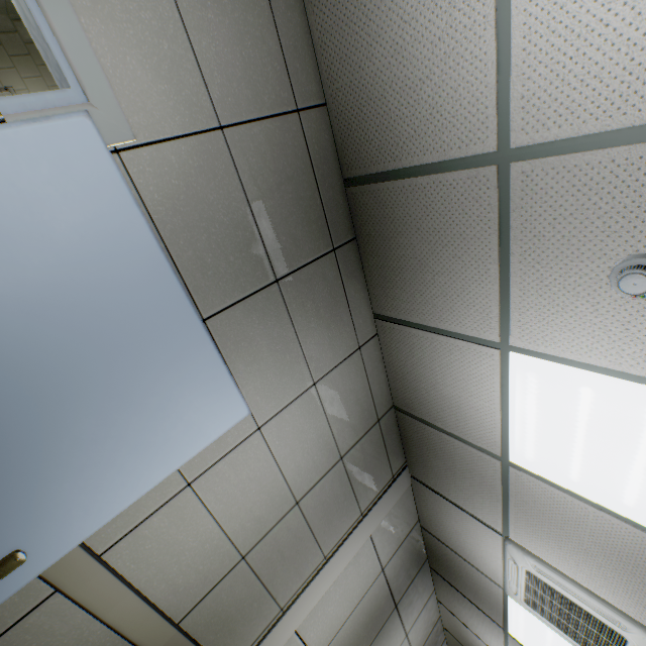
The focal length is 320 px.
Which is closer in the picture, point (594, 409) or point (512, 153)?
point (512, 153)

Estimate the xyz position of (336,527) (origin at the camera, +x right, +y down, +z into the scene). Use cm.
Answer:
(12, 180, 285)

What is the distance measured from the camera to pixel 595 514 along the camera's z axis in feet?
6.44

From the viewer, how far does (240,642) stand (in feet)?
7.75

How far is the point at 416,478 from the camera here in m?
3.45

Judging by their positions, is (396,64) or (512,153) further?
(396,64)

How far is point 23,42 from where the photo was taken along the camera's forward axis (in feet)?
14.5

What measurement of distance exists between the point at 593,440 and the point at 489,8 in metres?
2.04

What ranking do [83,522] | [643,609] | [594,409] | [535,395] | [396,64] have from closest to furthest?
[83,522] → [396,64] → [594,409] → [535,395] → [643,609]

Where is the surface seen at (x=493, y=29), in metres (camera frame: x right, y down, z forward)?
(0.63, -1.09, 1.20)

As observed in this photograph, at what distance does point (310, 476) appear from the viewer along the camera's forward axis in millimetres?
2488

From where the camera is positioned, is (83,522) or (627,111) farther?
(83,522)

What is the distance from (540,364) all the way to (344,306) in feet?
4.05

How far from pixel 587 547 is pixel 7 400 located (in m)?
3.27

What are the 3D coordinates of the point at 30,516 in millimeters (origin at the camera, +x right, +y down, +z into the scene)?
(-1093, 723, 1208)

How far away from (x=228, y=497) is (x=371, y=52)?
2.58m

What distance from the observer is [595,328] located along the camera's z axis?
145 centimetres

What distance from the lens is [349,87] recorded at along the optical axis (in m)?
1.73

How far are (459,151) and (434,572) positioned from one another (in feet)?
17.0

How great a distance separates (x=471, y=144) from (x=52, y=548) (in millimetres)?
2409

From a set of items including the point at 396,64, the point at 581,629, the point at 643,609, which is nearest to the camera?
the point at 396,64

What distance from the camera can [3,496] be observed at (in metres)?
1.15

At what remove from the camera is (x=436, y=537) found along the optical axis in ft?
12.5
